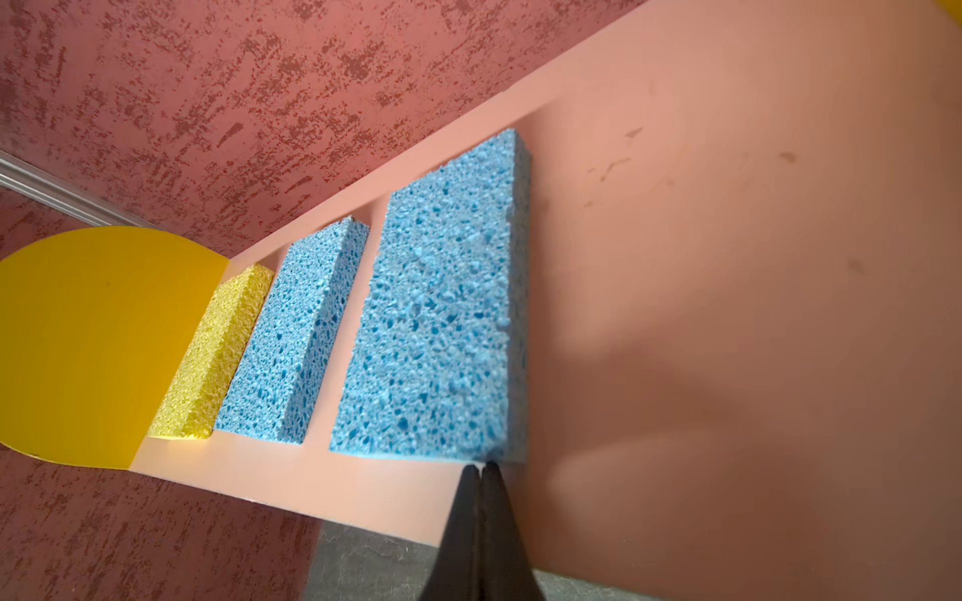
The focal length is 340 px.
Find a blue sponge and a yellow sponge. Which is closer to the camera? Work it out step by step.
Blue sponge: at (275, 384), depth ≈ 17.3 cm
Yellow sponge: at (188, 409), depth ≈ 22.2 cm
Comparison: 17.3 < 22.2
Closer to the camera: blue sponge
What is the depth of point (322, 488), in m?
0.14
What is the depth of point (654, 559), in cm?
7.3
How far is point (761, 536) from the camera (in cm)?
6.5
